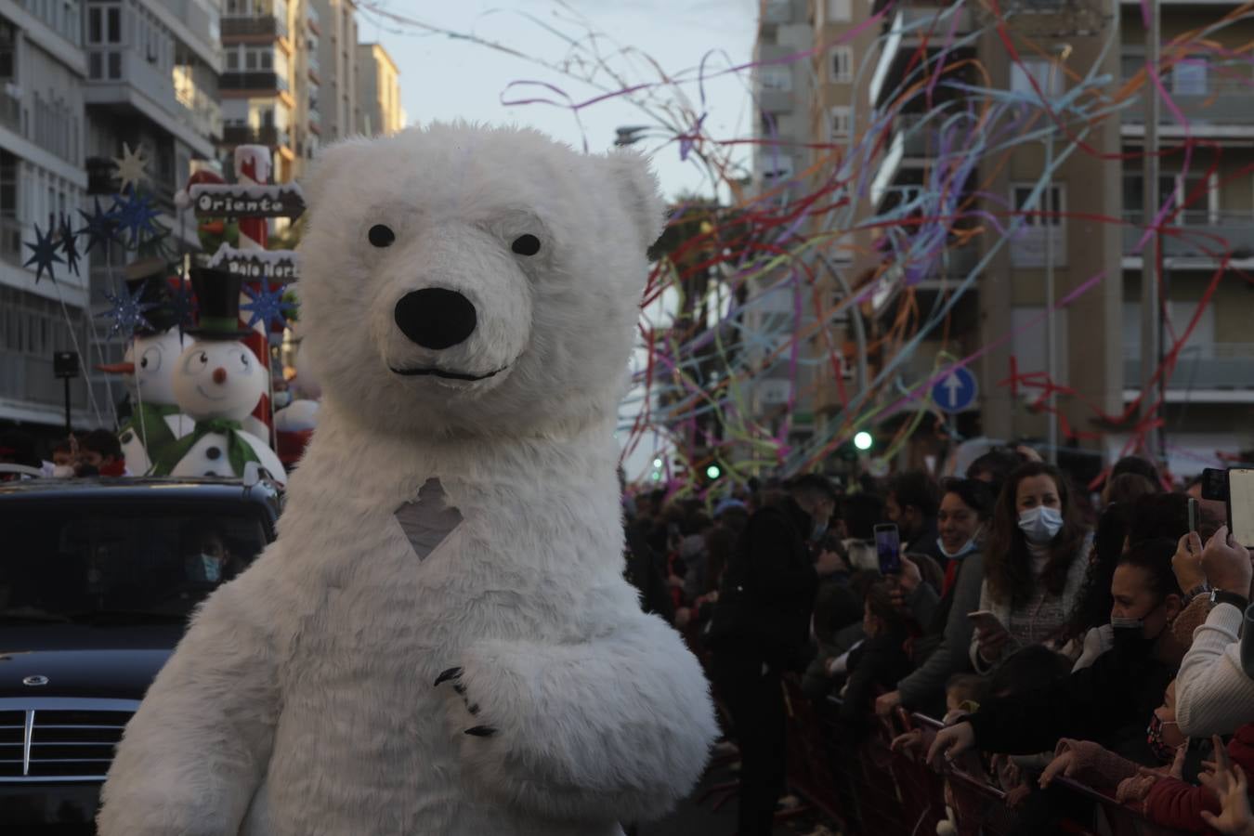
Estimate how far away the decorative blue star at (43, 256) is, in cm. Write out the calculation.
Endpoints: (51, 224), (51, 280)
Real span ≈ 35.9 cm
Span in pixels = 280 - 224 = 56 px
Focal length ≈ 1800 px
Depth = focal length * real span / span in pixels = 1800 * 35.9 / 56 = 1153.9 cm
